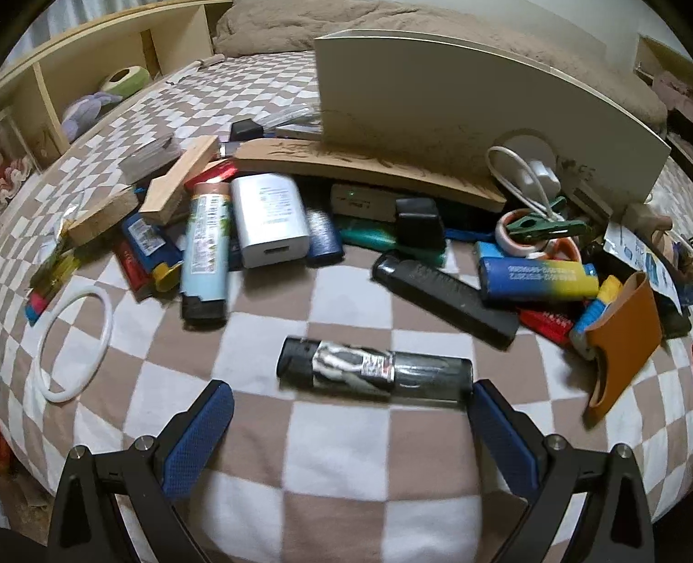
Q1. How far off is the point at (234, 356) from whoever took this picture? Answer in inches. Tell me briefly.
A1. The depth is 4.5 inches.

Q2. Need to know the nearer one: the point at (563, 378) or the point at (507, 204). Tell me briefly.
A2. The point at (563, 378) is closest.

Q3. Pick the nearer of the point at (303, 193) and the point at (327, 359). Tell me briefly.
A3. The point at (327, 359) is nearer.

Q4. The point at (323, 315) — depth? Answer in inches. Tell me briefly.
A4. Roughly 5.1 inches.

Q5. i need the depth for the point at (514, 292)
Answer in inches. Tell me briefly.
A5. Its depth is about 4.6 inches.

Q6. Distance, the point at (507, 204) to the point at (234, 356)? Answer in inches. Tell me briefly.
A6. Roughly 7.2 inches.

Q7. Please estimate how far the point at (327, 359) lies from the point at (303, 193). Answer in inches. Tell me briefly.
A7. I'd say 4.0 inches.

